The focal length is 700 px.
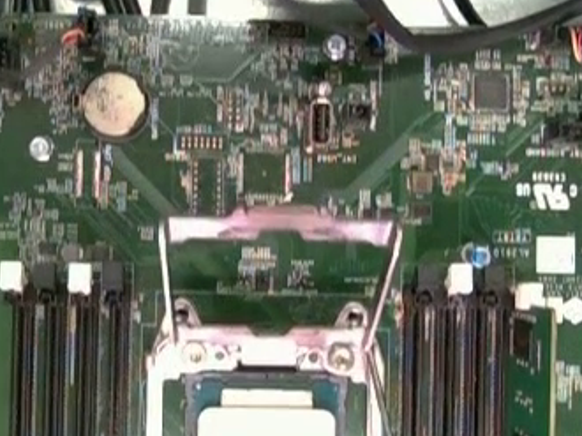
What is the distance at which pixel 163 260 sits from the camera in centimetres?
21.1

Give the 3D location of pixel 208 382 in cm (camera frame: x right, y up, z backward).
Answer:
(-2.6, -5.2, -22.1)

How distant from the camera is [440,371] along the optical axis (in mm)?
231

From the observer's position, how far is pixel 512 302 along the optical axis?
227mm

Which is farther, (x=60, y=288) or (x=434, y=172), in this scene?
(x=434, y=172)

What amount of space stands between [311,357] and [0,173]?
0.383 feet

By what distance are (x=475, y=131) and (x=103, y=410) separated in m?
0.152

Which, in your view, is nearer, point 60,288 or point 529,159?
point 60,288

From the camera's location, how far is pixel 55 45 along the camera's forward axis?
0.205 metres

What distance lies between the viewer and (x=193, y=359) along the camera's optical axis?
22.1 cm

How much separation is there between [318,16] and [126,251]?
10.4cm

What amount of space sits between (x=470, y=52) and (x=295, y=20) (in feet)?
0.195

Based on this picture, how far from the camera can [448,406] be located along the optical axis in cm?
23.1

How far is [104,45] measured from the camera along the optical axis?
0.225 m

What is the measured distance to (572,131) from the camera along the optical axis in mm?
232

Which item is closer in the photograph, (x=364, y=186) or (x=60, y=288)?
(x=60, y=288)

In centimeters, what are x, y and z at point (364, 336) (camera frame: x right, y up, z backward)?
(2.3, -3.8, -22.7)

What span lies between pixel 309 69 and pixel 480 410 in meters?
0.124

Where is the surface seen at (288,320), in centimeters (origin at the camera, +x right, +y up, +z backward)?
(-0.1, -3.3, -23.0)

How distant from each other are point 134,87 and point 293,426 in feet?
0.387

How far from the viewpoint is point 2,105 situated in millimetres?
222
